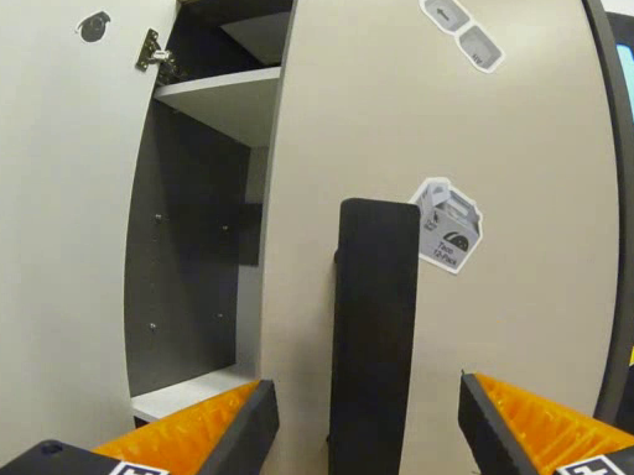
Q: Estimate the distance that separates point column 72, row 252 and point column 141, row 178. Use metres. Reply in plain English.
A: Point column 72, row 252 and point column 141, row 178 sit about 0.141 m from each other.
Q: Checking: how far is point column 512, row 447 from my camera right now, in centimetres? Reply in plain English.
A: Along the camera's viewing axis, point column 512, row 447 is 8.6 cm out.
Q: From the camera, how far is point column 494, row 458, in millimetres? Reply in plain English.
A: Seen from the camera, point column 494, row 458 lies at a depth of 92 mm.
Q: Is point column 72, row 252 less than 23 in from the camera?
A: yes
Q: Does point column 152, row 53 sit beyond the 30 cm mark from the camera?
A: yes
